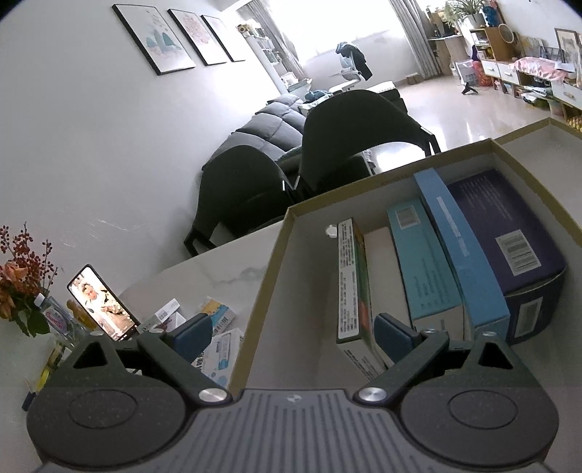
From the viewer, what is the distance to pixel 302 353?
0.768 ft

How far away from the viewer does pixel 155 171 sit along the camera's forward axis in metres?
1.096

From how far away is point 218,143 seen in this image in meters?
1.652

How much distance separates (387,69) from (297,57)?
150.5 centimetres

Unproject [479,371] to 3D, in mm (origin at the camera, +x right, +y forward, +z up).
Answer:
(49, 55, -32)

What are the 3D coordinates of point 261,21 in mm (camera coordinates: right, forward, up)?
(-530, 3221, 3740)

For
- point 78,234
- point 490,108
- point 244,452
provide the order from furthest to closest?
point 490,108 > point 78,234 > point 244,452

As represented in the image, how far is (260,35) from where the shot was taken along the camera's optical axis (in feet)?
10.350

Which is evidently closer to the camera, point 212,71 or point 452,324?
point 452,324

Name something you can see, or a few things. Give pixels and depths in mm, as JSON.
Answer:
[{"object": "dark purple carton", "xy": [517, 244], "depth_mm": 152}]

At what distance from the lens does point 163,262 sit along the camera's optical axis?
3.350ft

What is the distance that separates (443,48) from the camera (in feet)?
9.059

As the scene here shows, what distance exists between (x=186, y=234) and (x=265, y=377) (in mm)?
1120

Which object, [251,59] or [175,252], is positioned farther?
[251,59]

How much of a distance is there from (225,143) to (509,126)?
2.165m

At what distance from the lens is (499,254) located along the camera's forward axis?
0.512 feet

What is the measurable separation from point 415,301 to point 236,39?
359.7cm

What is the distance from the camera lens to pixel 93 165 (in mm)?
790
